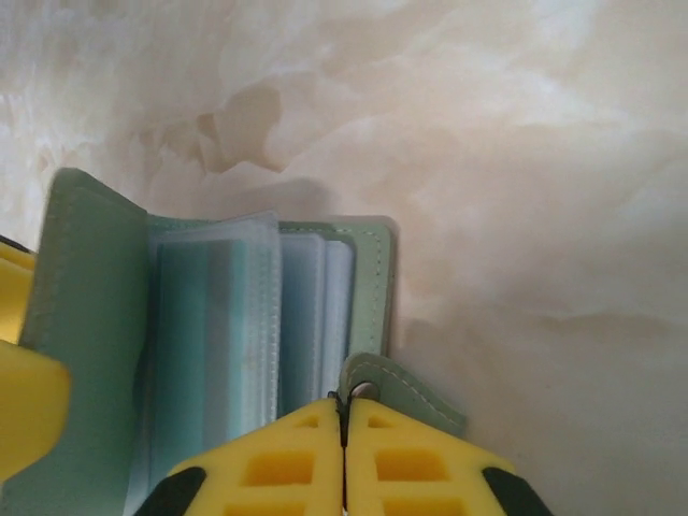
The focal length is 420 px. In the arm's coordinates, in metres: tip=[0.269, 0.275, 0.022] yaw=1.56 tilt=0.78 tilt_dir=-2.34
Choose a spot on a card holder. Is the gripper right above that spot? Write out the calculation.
Card holder: pixel (98, 324)
Spot straight below the gripper: (377, 408)
Offset right in the picture ≈ -0.049 m
Offset up in the picture ≈ 0.020 m
Picture right, in the arm's axes = (cos(yaw), sin(yaw)) = (cos(1.56), sin(1.56)) = (0.011, 1.000)
Picture up, in the arm's axes = (-sin(yaw), cos(yaw)) = (-1.000, 0.011)
Move = offset right * picture right + offset up * picture up = -0.049 * (0.011, 1.000) + 0.020 * (-1.000, 0.011) = (-0.021, -0.049) m
Goal = tip + move = (0.269, 0.275) + (-0.021, -0.049) = (0.248, 0.226) m
Distance to move = sqrt((-0.021)^2 + (-0.049)^2) = 0.053 m
Lined up (within 0.02 m)? 0.053 >= 0.02, so no
